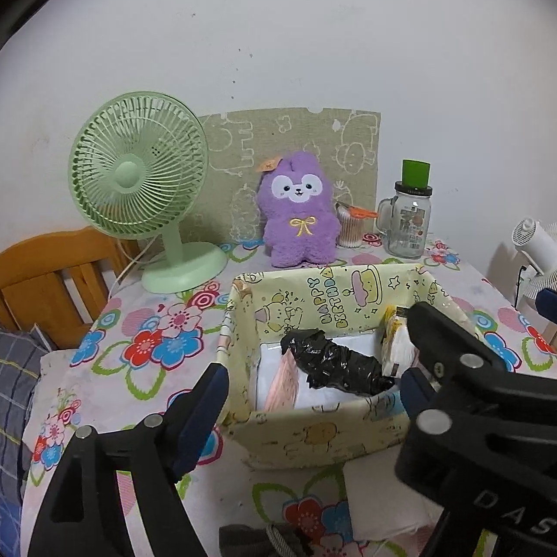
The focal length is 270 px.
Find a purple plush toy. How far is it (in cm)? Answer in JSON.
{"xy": [294, 196], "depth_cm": 43.8}
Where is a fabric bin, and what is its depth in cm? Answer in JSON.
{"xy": [347, 299], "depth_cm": 27.4}
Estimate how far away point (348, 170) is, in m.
0.522
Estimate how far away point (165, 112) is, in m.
0.236
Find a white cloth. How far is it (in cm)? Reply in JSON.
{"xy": [385, 509], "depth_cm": 15.2}
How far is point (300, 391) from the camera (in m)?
0.248
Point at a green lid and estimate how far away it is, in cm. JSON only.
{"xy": [414, 172], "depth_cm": 41.1}
